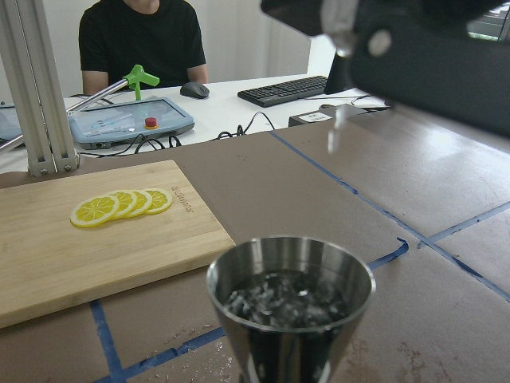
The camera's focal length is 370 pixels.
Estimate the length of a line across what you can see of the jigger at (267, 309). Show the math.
True size ≈ 4.6 cm
Opposite edges: (214, 309), (365, 309)
Size in the image = 365 - 214 = 151 px
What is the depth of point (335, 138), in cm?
76.5
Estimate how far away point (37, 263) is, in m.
0.387
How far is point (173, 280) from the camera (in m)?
0.401
